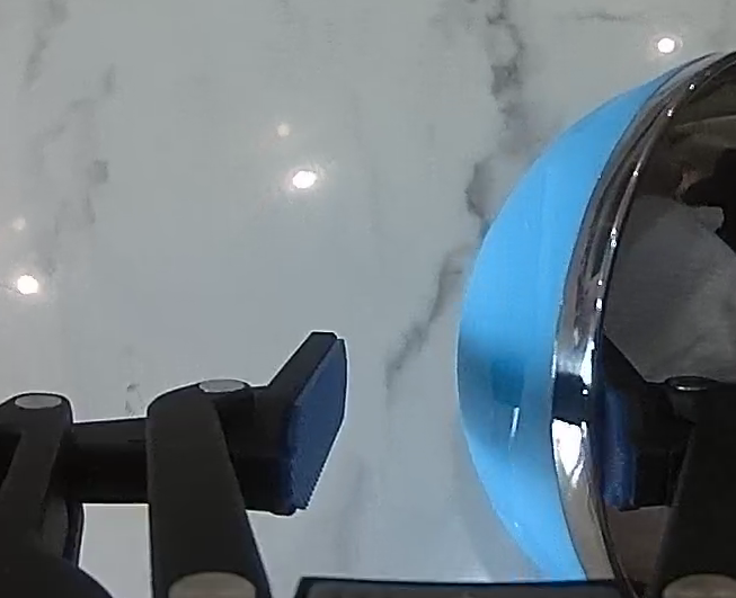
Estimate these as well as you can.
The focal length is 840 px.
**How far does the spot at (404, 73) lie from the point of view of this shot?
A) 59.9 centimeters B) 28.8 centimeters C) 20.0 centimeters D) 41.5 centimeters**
B

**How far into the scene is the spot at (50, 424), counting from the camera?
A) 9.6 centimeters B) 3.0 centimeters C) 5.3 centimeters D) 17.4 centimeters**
A

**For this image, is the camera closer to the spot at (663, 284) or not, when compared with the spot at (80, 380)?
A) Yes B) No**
A

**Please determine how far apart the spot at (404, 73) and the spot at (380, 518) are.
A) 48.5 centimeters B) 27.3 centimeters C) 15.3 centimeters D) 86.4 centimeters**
C

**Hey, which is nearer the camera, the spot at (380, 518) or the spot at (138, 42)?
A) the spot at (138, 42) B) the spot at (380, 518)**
B

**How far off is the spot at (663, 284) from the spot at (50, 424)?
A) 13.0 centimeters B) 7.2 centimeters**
A

